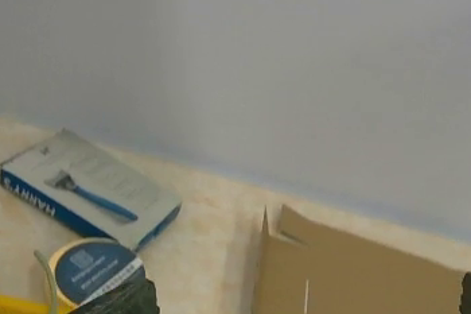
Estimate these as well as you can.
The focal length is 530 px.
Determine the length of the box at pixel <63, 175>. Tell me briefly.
Roughly 19.7 cm at its longest.

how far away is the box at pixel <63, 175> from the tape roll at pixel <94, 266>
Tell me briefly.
Looks like 14.7 cm.

